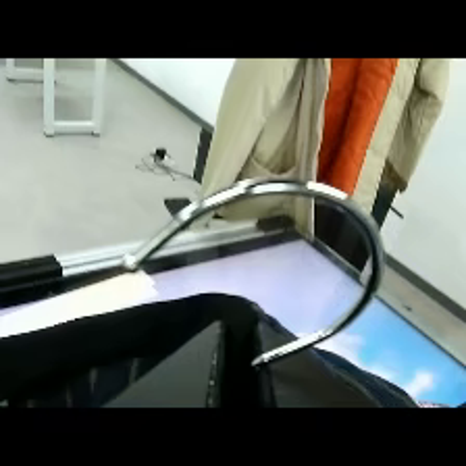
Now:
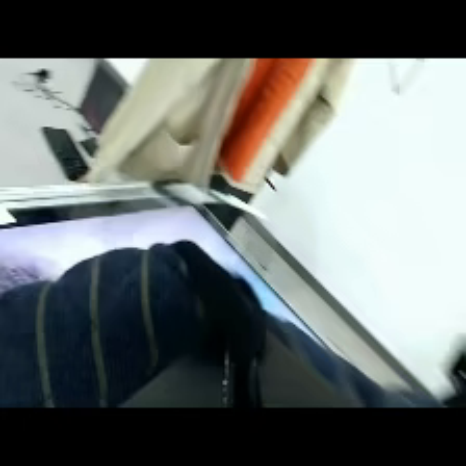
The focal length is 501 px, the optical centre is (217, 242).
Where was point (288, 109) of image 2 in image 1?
[387, 111]
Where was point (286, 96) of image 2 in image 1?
[381, 98]
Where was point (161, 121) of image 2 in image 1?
[250, 151]
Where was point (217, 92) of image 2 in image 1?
[304, 112]
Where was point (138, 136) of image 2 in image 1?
[229, 173]
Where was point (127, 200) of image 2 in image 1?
[231, 242]
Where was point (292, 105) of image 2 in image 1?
[391, 106]
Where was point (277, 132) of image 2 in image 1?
[380, 139]
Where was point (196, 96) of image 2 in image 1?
[282, 121]
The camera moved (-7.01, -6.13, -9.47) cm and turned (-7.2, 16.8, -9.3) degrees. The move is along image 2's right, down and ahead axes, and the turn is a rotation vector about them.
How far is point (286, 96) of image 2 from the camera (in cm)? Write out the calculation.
Match in image 1: (381, 98)
Lens distortion: small
With the camera's turn undone = (381, 98) rotated by (7.2, -16.8, 9.3) degrees = (258, 54)
Shift in y = 54 - 96 = -42 px
Pixels from centre = 54 - 242 = -188 px
Depth = (focal length * move down - pixels from centre * move ahead) / shift = (501 * (-6.13) - (-188) * (-9.47)) / (-42) = (-3071.13 - 1780.36) / (-42) = -4851.49 / (-42) = 115.5 cm
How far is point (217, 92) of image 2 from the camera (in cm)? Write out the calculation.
Match in image 1: (304, 112)
Lens distortion: small
With the camera's turn undone = (304, 112) rotated by (7.2, -16.8, 9.3) degrees = (183, 49)
Shift in y = 49 - 92 = -43 px
Pixels from centre = 49 - 242 = -193 px
Depth = (focal length * move down - pixels from centre * move ahead) / shift = (501 * (-6.13) - (-193) * (-9.47)) / (-43) = (-3071.13 - 1827.71) / (-43) = -4898.84 / (-43) = 113.9 cm
